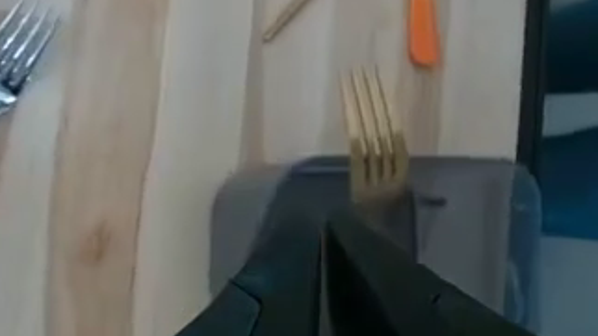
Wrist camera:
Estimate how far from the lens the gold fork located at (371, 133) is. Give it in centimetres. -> It's roughly 23.6 cm from the lens.
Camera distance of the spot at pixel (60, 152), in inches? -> I'd estimate 10.3 in.
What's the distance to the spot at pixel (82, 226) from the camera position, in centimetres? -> Roughly 26.8 cm from the viewpoint.
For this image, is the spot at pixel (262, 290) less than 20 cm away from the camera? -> yes
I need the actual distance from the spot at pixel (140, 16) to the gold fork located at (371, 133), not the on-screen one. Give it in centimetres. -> About 12.3 cm.
